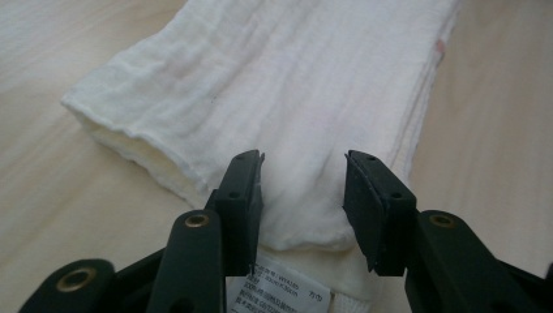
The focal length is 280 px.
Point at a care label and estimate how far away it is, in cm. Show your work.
Pixel: (277, 290)
Edges: (231, 283), (317, 283)
Size in pixels = 317 - 231 = 86 px
Actual size ~ 2.5 cm
Depth = focal length * actual size / size in pixels = 280 * 2.5 / 86 = 8.1 cm
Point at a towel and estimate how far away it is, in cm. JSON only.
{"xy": [294, 78], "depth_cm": 12.6}
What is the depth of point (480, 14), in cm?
18.4
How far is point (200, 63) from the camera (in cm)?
12.0
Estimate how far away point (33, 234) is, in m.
0.101
